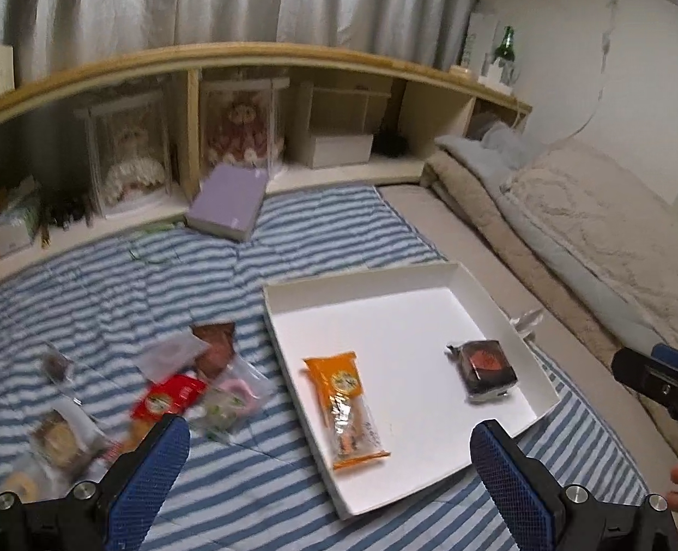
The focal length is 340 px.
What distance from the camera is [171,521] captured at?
0.231 metres

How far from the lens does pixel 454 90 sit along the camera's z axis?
800 mm

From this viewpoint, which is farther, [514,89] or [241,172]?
[514,89]

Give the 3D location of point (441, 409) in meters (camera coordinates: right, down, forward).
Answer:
(0.131, 0.165, 0.393)

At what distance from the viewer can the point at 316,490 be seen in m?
0.295

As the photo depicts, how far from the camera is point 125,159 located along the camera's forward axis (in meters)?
0.503

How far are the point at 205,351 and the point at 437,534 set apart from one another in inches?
13.16

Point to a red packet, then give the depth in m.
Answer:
[167,398], 0.308 m

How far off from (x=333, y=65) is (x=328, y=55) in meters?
0.024

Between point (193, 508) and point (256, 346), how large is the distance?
0.210m

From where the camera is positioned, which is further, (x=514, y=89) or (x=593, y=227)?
(x=514, y=89)

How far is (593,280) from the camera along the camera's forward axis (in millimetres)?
555

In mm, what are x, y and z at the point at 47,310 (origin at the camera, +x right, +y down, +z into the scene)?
(-422, 33, 359)

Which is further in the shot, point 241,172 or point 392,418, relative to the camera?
point 241,172

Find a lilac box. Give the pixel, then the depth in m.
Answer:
(228, 203), 0.545 m

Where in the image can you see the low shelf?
(120,65)

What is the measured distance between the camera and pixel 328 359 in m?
0.383

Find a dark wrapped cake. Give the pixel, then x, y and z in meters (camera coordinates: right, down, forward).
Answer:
(484, 369), at (0.187, 0.115, 0.398)

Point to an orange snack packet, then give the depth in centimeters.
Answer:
(347,405), 34.8 centimeters

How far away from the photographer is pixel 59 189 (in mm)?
564

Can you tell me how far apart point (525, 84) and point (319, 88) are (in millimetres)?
741

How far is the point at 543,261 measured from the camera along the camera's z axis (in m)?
0.620
